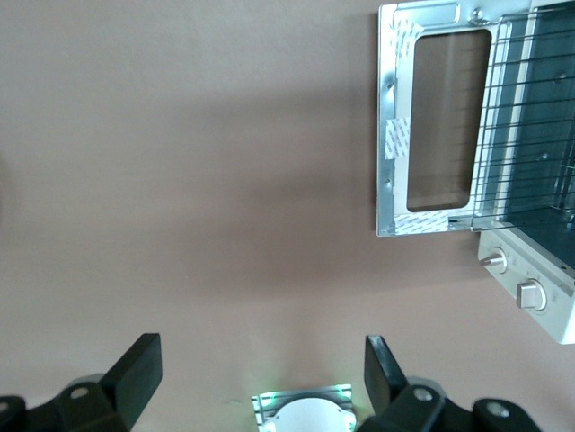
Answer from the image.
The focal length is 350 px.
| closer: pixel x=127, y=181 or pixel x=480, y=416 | pixel x=480, y=416 |
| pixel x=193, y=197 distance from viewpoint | 494 mm |
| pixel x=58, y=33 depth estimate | 399 mm |
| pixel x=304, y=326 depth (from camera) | 609 mm |
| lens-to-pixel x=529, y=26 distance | 384 mm |
